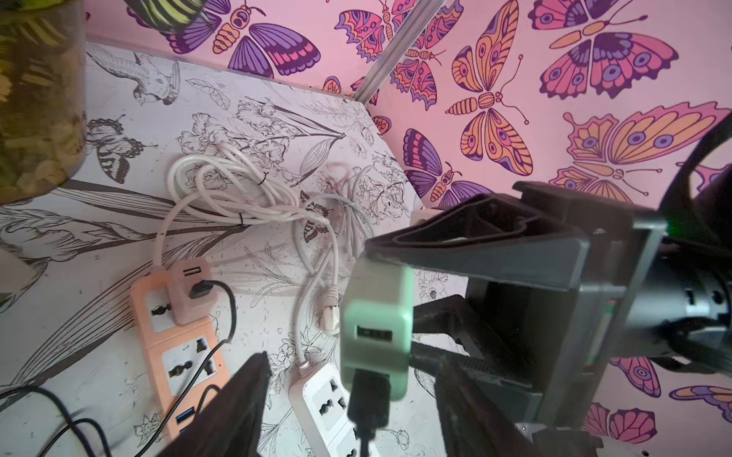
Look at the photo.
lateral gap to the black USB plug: right 0.5 centimetres
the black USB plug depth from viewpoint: 9.3 centimetres
